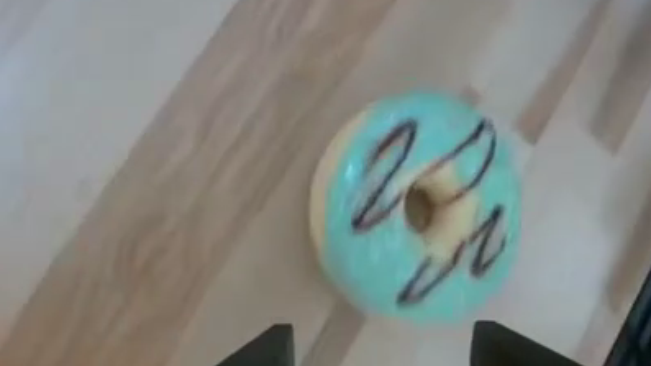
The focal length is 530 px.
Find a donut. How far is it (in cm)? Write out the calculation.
Pixel: (415, 186)
Edge pixels: (414, 94), (414, 320)
Apparent size = 320 - 94 = 226 px
Physical size ≈ 7.8 cm
Depth = focal length × physical size / apparent size = 530 × 7.8 / 226 = 18.3 cm
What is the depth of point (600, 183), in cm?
25.3
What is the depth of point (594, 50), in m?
0.245
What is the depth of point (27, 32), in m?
0.157
